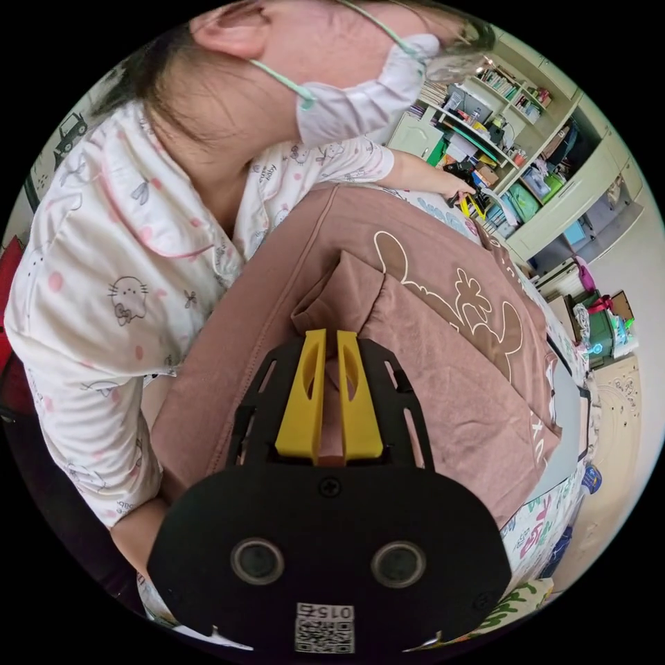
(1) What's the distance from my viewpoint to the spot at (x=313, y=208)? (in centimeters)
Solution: 32.8
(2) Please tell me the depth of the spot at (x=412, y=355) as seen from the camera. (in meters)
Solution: 0.257
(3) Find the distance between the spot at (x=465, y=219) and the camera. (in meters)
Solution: 0.603
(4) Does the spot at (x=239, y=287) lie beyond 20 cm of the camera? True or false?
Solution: True
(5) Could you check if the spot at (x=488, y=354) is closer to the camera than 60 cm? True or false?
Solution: True
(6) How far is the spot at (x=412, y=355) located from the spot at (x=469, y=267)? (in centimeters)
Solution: 32.5
